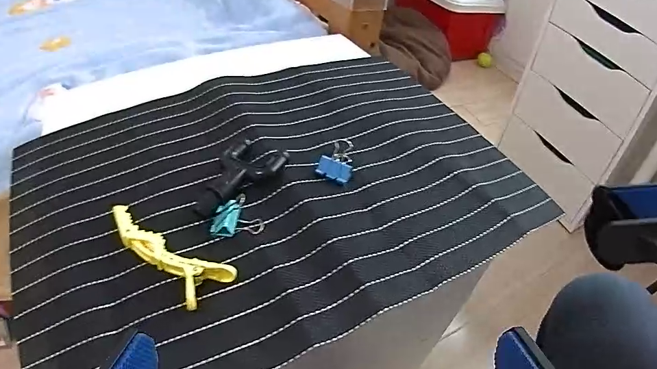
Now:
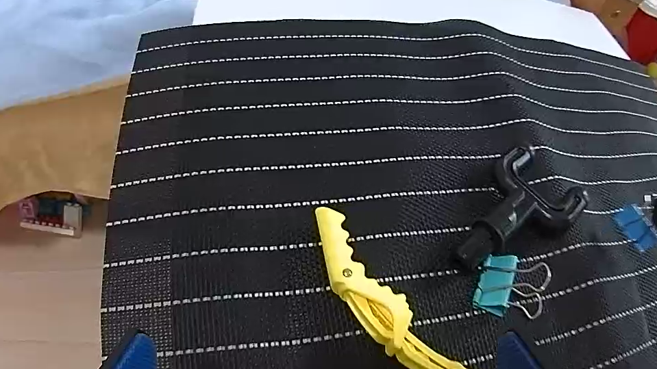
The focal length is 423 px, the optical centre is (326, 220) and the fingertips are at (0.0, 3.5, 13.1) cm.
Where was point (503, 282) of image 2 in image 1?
[228, 217]
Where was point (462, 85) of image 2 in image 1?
[210, 120]
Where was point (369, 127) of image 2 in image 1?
[151, 161]
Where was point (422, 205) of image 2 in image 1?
[181, 193]
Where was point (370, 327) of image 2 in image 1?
[145, 256]
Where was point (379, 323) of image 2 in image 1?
[149, 251]
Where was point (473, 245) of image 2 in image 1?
[203, 202]
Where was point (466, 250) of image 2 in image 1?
[200, 205]
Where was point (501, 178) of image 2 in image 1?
[225, 163]
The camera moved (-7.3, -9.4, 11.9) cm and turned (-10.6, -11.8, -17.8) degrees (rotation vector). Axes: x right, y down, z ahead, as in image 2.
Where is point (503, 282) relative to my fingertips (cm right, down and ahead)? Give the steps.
Same point in image 1: (228, 217)
Lens distortion: too large to triangulate
Estimated depth: about 17.0 cm
Right of the camera: about 7.6 cm
Down from the camera: about 2.7 cm
From the fingertips = (right, down, depth) - fingertips = (7.6, 2.7, 17.0) - (0.0, 3.5, 13.1) = (7.6, -0.8, 3.9) cm
If I closed now, would that point be between the fingertips? no
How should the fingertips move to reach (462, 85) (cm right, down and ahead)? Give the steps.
Same point in image 1: (210, 120)
Lens distortion: too large to triangulate
Estimated depth: about 23.8 cm
Right of the camera: about 8.2 cm
Down from the camera: about -8.2 cm
From the fingertips = (right, down, depth) - fingertips = (8.2, -8.2, 23.8) - (0.0, 3.5, 13.1) = (8.2, -11.7, 10.7) cm
If I closed now, would that point be between the fingertips? no
